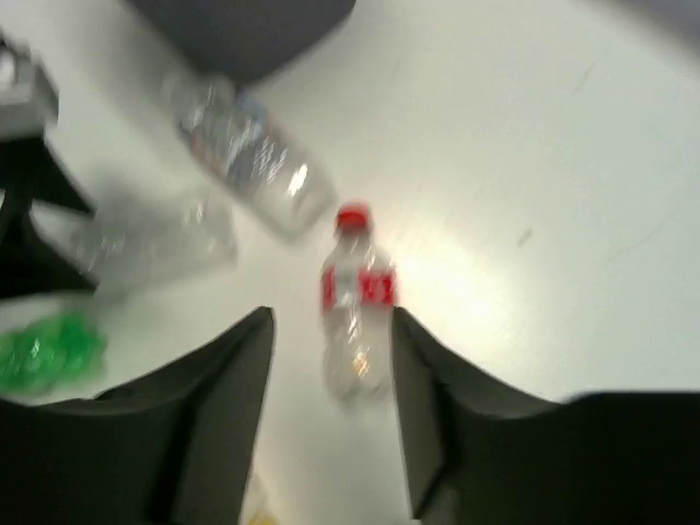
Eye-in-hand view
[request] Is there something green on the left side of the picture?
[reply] Yes, there is.
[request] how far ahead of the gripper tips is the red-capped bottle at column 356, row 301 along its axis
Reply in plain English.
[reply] 4.1 in forward.
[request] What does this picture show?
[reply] A blurry view from a gripper shows several plastic bottles lying on a pale surface, with one bottle between the dark gripper fingers.
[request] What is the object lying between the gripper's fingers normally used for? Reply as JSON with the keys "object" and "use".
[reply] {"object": "plastic bottle", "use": "holding drinks"}
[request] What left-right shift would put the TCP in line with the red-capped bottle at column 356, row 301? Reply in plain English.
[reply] Around 0.4 in right.
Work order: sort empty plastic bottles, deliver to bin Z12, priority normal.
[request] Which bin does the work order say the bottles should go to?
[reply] Bin Z12
